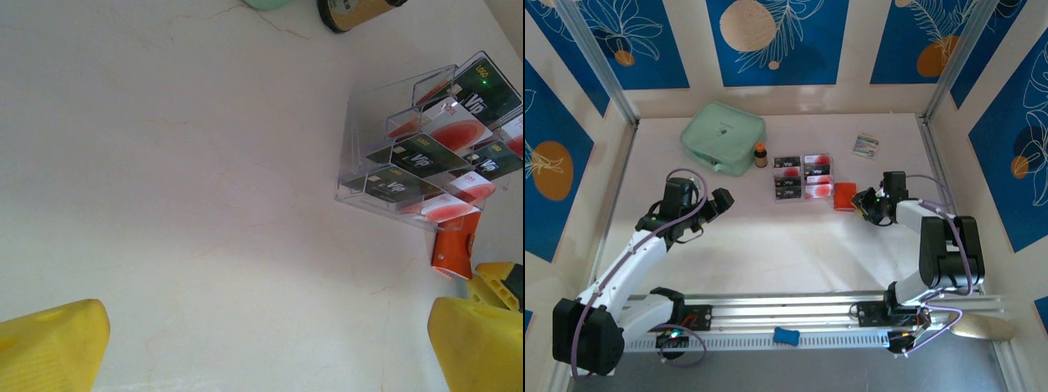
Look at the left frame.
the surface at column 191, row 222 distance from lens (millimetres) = 214
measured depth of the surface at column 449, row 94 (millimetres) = 235
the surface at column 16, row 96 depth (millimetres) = 159
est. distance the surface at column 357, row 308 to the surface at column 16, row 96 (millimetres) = 313
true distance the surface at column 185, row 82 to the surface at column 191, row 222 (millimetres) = 93
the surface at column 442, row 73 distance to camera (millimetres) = 239
